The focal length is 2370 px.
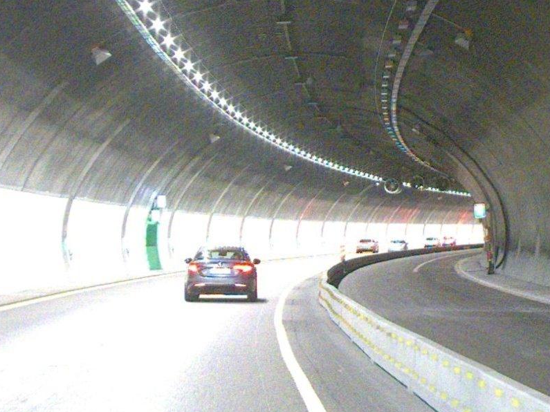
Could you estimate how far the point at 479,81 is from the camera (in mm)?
77403

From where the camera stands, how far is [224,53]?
259 feet

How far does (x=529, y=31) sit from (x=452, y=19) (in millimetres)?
6547

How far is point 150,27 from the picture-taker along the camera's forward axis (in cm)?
6326

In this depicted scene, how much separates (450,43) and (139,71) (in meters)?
9.40

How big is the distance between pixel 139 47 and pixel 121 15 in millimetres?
8510

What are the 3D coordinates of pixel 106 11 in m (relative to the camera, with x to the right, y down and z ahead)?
(-3.93, -4.51, 55.31)

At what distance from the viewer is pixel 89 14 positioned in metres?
54.2

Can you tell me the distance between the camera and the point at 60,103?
64521mm

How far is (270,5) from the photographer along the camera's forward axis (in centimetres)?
6739

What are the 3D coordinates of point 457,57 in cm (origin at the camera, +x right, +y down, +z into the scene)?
(560, -455, 7332)

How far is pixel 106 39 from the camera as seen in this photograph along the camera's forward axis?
6010cm

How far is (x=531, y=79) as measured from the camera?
218ft

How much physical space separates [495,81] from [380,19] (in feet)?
17.5

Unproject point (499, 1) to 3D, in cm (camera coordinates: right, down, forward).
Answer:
(530, -478, 5628)

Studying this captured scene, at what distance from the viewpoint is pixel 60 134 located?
68569 mm
